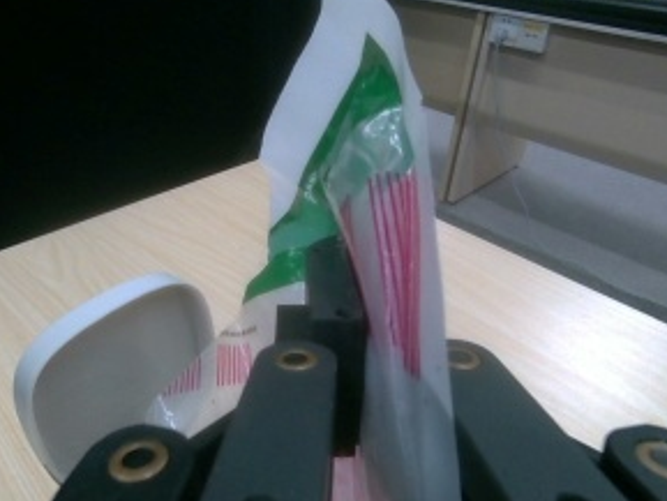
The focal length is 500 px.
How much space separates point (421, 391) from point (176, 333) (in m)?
0.147

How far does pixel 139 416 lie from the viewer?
0.199m

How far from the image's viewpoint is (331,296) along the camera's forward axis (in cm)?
8.7

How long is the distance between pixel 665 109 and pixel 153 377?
1556 mm

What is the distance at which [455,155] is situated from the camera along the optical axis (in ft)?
5.673

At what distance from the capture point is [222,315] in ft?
1.400

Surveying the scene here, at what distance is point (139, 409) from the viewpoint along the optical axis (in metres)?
0.197

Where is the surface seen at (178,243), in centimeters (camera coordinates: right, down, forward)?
(-16.0, -0.7, 50.8)

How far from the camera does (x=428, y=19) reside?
1.602 m

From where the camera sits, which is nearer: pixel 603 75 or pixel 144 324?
pixel 144 324

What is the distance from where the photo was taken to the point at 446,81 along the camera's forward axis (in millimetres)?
1666

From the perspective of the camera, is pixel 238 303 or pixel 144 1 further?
pixel 144 1

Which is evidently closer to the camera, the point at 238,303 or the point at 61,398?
the point at 61,398

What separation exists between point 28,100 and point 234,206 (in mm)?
437

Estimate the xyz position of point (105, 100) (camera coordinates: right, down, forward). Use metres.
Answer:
(-0.393, -0.258, 0.831)

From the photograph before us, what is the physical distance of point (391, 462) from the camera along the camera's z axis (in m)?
0.070

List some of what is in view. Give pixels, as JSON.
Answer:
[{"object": "green band", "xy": [331, 197]}]

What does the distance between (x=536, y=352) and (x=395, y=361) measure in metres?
0.390
